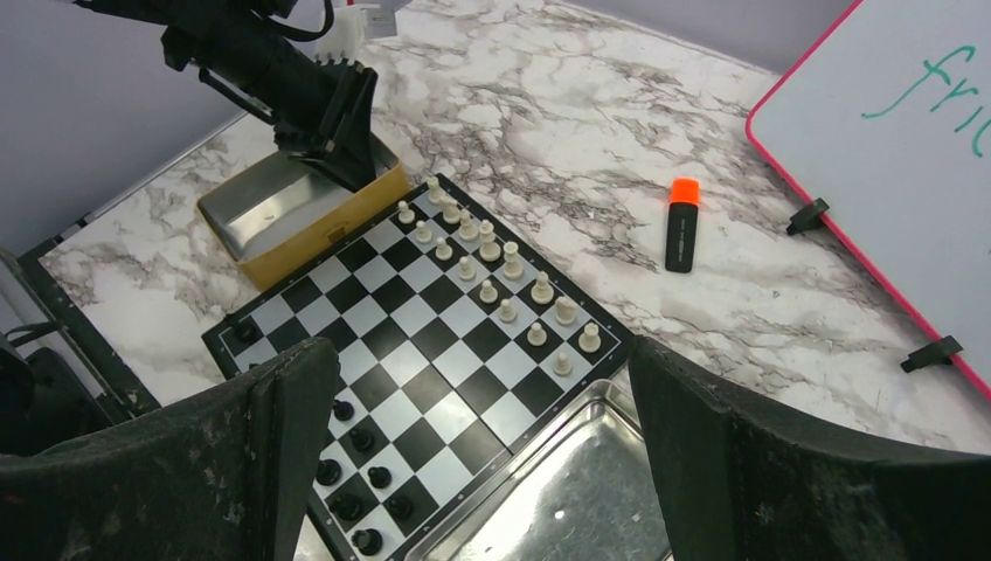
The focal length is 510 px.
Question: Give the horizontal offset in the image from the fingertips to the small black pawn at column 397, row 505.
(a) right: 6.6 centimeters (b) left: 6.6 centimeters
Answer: (b)

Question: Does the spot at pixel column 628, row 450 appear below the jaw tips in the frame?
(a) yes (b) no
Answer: (a)

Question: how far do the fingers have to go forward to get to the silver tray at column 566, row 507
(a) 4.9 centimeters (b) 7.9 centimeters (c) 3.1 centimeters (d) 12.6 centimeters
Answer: (c)

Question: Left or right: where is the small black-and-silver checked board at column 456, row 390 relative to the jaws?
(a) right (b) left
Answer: (b)

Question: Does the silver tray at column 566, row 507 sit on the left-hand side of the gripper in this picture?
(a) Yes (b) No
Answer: (b)

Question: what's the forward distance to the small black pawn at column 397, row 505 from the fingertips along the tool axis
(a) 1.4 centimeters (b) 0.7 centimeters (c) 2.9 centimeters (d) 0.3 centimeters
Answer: (c)

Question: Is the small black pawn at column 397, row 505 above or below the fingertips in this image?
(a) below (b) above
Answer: (a)

